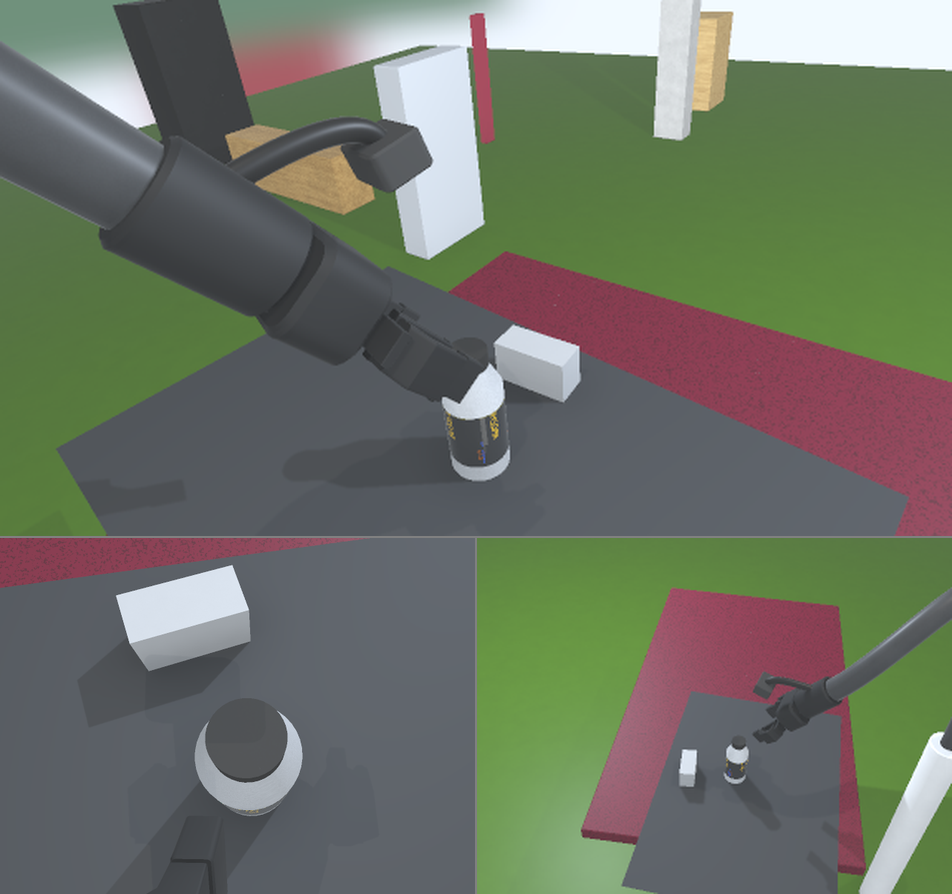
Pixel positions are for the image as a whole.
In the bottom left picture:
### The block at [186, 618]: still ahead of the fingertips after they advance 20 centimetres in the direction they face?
No

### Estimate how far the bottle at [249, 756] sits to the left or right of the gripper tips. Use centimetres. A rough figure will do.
Left 3 centimetres

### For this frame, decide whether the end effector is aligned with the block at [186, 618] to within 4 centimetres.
No

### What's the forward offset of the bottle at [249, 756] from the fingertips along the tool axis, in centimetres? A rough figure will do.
Around 5 centimetres

